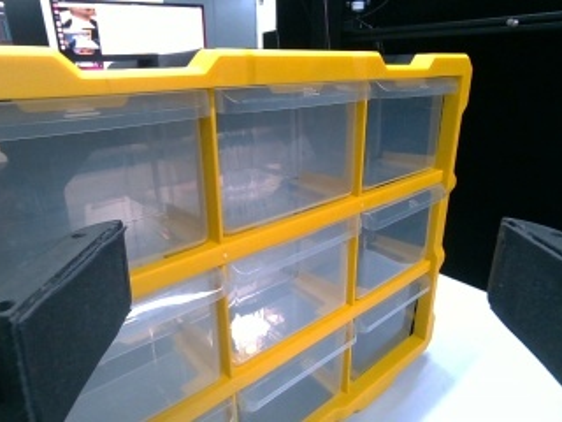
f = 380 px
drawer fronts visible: Yes.
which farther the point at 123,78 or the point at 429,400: The point at 429,400.
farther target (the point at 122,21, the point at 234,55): The point at 122,21.
